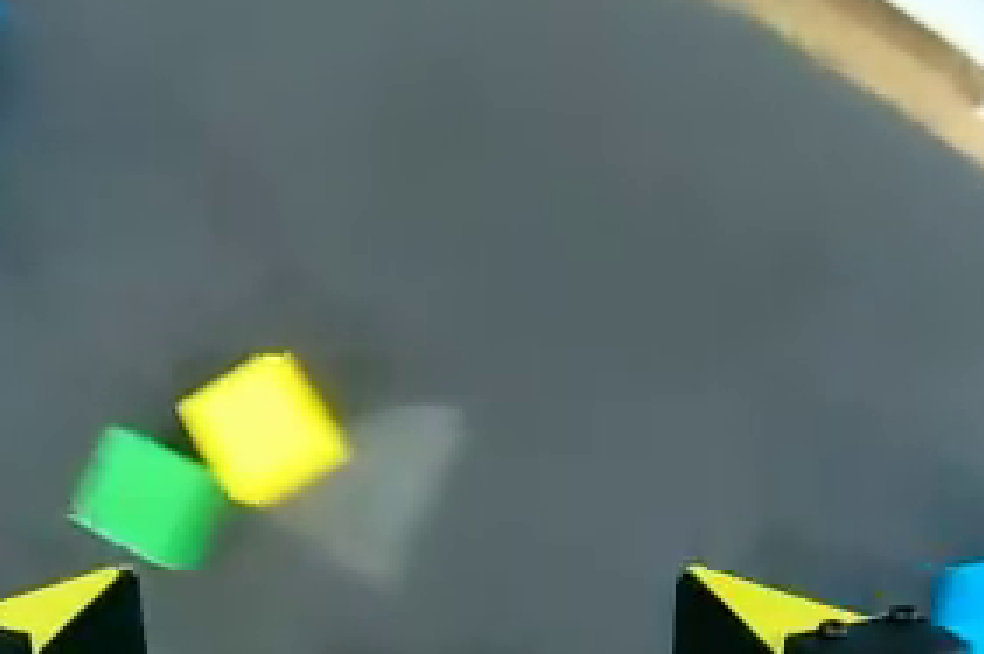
1. Do you know how wide the yellow cube is?
35 mm.
2. Next, the distance between the dark table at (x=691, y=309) and the yellow cube at (x=267, y=431).
138 mm.
